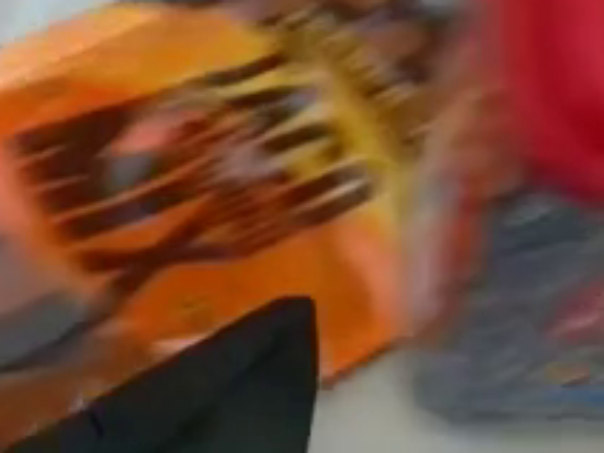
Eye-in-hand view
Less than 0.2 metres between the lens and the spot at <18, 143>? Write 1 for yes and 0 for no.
1

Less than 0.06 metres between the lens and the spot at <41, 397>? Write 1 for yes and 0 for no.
0

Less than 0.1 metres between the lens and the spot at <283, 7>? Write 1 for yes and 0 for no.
0

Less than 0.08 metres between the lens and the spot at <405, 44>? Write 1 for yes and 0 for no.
0

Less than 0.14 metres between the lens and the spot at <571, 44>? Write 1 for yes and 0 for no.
1

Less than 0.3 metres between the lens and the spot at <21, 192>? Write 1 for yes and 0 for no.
1

